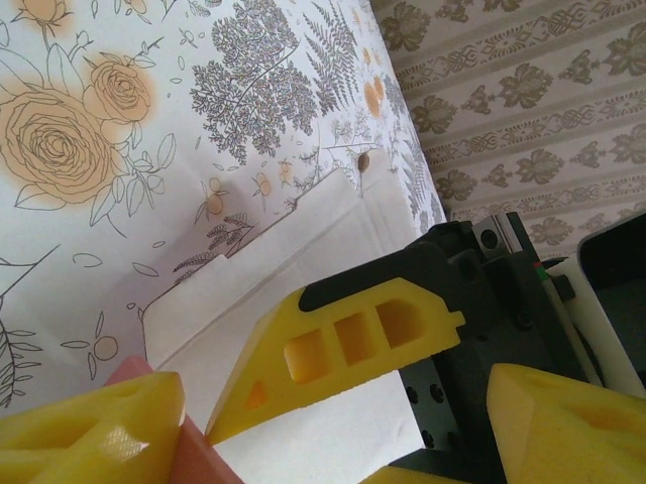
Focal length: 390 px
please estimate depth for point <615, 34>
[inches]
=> It's 19.9in away.
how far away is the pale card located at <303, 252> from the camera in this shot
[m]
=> It's about 0.267m away.
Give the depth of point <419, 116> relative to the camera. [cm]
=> I'd estimate 64.8cm.
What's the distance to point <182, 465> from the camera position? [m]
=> Somewhere near 0.087m.
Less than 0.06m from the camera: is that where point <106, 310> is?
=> No
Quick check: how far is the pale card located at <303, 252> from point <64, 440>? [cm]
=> I'd say 19.9cm.
